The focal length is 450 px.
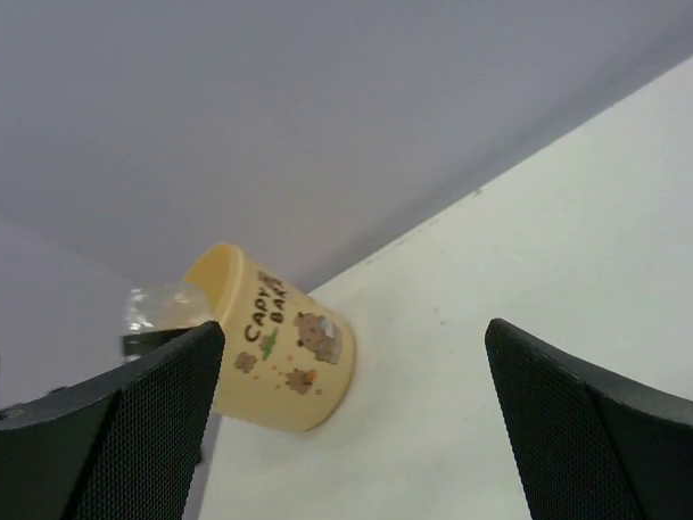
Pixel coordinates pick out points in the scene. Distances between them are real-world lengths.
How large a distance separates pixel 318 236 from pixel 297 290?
0.609 ft

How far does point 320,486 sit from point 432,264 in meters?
0.358

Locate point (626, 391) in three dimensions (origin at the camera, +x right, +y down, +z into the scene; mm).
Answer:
(54, 26, 84)

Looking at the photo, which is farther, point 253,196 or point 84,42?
point 253,196

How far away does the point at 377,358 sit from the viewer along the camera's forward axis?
0.666 meters

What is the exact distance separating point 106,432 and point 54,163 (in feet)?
2.706

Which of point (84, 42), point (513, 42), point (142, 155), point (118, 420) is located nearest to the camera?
point (118, 420)

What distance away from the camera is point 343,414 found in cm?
65.9

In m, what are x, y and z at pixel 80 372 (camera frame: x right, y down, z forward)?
(-0.494, 0.209, 0.832)

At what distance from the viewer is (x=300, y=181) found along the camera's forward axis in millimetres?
746

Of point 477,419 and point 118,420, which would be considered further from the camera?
point 477,419

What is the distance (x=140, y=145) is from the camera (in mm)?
712

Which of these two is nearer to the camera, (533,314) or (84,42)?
(533,314)

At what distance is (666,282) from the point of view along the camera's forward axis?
1.355 feet

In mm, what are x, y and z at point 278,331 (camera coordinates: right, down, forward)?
(-92, 97, 603)

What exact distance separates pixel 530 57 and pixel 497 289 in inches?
11.84

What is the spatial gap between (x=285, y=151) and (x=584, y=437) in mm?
667

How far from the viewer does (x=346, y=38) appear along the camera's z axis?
56.8 cm

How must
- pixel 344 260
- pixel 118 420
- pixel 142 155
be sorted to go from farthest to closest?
pixel 344 260, pixel 142 155, pixel 118 420

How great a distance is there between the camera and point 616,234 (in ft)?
1.564

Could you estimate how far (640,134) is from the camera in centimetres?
51.7

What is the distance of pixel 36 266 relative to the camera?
0.861m

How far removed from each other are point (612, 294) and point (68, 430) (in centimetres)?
49.0
